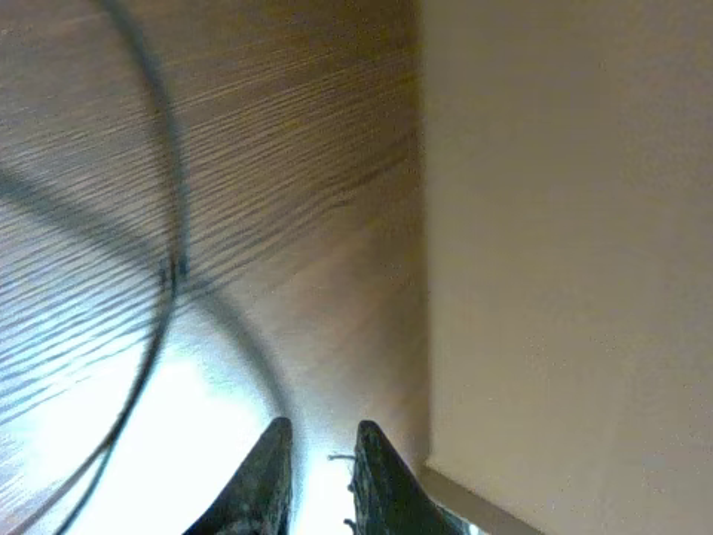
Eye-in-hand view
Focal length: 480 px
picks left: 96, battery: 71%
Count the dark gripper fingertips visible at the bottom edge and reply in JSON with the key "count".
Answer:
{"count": 2}
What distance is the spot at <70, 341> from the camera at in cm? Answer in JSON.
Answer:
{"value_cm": 19.1}
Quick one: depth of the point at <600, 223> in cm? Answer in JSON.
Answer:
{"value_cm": 33.5}
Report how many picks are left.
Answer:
96 picks
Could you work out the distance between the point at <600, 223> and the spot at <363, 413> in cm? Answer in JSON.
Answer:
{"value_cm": 23.5}
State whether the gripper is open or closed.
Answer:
Open
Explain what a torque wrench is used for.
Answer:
A torque wrench is used to tighten a bolt or nut to a specific torque.
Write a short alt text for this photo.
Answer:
Dark cable above a wood-grain surface
